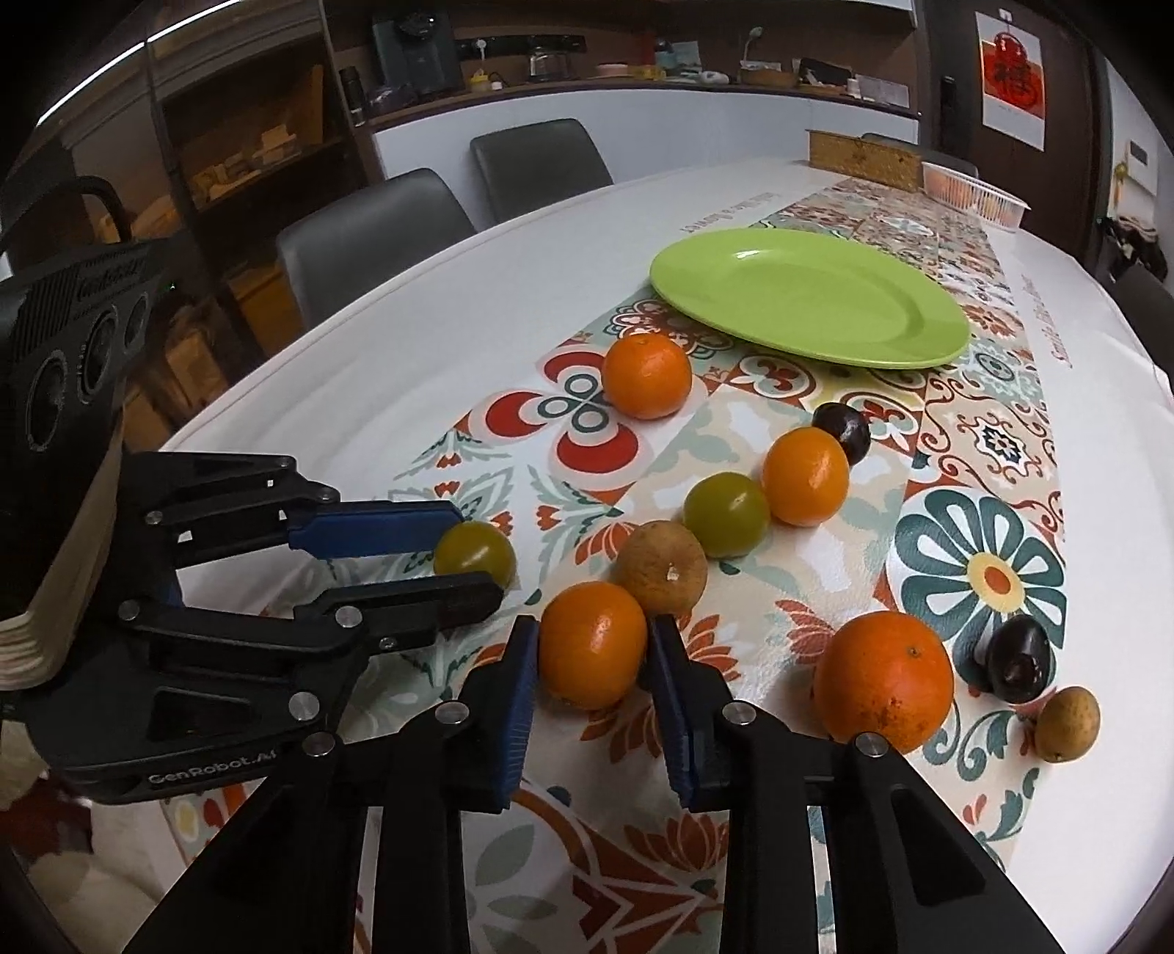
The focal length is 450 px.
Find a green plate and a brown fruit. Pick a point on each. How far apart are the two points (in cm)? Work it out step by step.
Green plate: at (800, 293), depth ≈ 25.3 cm
Brown fruit: at (662, 568), depth ≈ 12.1 cm
Offset across the image ≈ 19.6 cm
Depth offset = 25.3 − 12.1 = 13.2 cm
Straight-line distance = √(offset across the image² + depth offset²) = √(19.6² + 13.2²) = 23.6 cm
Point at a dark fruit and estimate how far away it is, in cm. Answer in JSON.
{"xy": [837, 419], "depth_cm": 15.3}
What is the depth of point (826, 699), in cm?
9.2
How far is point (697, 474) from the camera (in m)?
0.171
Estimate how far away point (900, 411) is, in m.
0.178
